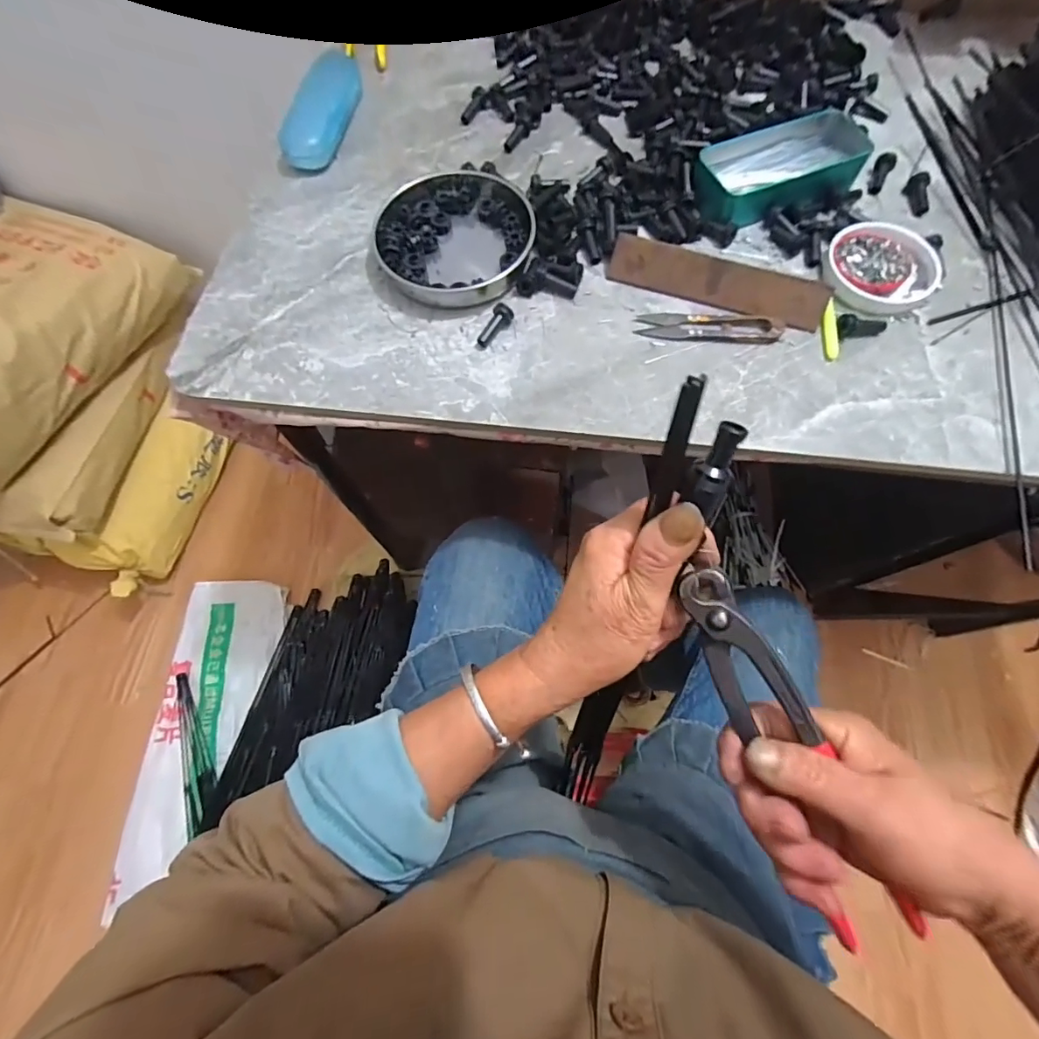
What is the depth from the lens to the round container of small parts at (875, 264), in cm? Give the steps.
Edge pixels: (822, 269), (943, 269)
Physical span across the line of sight ~ 10.5 cm
Apparent span = 943 - 822 = 121 px
Focal length ~ 500 px
Depth = focal length * physical span / apparent span = 500 * 10.5 / 121 = 43.4 cm
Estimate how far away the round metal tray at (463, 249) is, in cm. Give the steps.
Edge pixels: (372, 240), (535, 240)
Physical span across the line of sight ~ 14.6 cm
Apparent span = 535 - 372 = 163 px
Depth = focal length * physical span / apparent span = 500 * 14.6 / 163 = 44.8 cm
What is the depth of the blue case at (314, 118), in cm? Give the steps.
Edge pixels: (346, 51), (294, 171)
Physical span across the line of sight ~ 13.4 cm
Apparent span = sqrt((346 - 294)**2 + (171 - 51)**2) = 131 px
Depth = focal length * physical span / apparent span = 500 * 13.4 / 131 = 51.1 cm
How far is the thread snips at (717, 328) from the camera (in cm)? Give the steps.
Edge pixels: (634, 330), (782, 334)
Physical span across the line of sight ~ 12.3 cm
Apparent span = sqrt((782 - 634)**2 + (334 - 330)**2) = 148 px
Depth = focal length * physical span / apparent span = 500 * 12.3 / 148 = 41.6 cm
